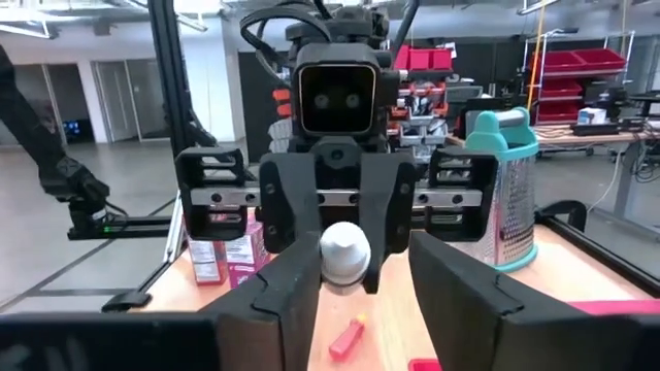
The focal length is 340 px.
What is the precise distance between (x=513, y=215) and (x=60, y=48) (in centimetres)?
632.0

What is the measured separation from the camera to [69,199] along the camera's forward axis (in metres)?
0.687

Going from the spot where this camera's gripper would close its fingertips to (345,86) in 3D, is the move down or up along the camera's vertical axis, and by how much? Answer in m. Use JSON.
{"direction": "up", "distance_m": 0.077}

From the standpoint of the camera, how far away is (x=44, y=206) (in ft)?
11.933

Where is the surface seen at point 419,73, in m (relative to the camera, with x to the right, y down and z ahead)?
(0.578, -0.744, 2.173)

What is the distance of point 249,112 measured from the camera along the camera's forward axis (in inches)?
174.98

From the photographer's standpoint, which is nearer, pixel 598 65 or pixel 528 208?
pixel 528 208

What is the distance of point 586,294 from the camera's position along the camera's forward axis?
0.459 m

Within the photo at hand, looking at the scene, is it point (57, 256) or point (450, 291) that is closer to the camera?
point (450, 291)

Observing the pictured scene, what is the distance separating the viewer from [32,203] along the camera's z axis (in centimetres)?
374.6

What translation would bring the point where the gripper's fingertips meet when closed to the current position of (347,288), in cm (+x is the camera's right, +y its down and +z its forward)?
(-0.5, 1.7, 0.8)

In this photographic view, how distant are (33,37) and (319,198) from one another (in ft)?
21.422

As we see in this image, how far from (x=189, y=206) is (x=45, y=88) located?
21.036ft

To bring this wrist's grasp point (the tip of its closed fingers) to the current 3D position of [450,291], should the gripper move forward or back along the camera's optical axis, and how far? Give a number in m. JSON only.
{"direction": "back", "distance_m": 0.033}

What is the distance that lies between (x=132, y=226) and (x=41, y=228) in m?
3.223

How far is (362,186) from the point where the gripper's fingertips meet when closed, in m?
0.063

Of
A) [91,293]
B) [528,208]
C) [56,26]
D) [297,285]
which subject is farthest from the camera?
[56,26]

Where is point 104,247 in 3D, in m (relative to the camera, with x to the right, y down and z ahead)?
(-1.821, 0.487, 2.652)

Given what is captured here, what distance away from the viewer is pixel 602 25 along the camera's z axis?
14.295 feet

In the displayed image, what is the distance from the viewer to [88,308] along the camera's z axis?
187.3cm

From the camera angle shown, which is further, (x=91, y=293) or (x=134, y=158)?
(x=134, y=158)

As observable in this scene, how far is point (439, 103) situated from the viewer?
7.253 feet

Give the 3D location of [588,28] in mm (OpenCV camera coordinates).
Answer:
(3434, -2123, 4392)

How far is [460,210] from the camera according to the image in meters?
0.207

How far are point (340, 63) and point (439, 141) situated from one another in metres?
2.168

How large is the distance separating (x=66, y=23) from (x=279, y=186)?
631.4 cm

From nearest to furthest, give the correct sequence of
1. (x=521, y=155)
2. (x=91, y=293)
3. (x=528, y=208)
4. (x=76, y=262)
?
(x=521, y=155), (x=528, y=208), (x=91, y=293), (x=76, y=262)
